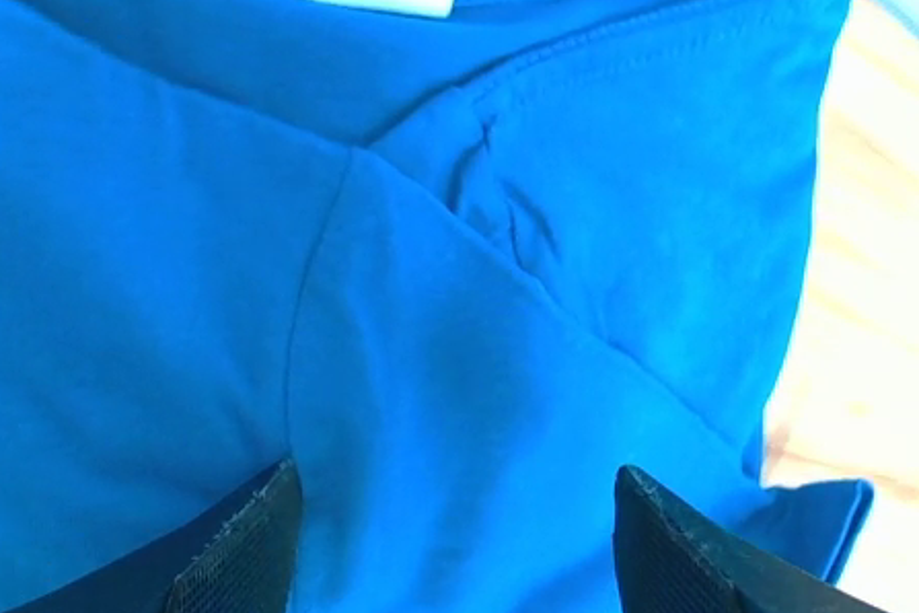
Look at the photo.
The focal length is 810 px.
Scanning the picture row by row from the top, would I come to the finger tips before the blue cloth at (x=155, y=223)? No
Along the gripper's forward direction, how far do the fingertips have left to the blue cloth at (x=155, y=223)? 0.021 meters
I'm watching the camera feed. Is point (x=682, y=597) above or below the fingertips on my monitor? Below
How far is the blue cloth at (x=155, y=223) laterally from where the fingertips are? Left: 0.048 meters
